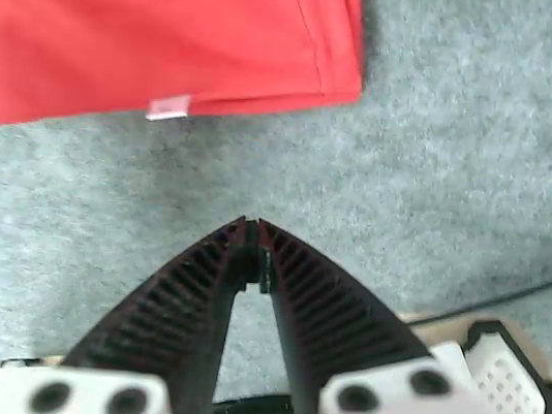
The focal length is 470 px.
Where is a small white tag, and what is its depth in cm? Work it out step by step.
Location: (174, 106)
Edge pixels: (148, 110), (188, 105)
Size in the image = sqrt((188 - 148)^2 + (110 - 105)^2) = 40 px
Physical size ≈ 1.8 cm
Distance from the camera = focal length * physical size / size in the image = 470 * 1.8 / 40 = 21.1 cm
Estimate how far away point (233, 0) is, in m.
0.197
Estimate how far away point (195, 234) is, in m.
0.253
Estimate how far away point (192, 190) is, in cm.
24.2
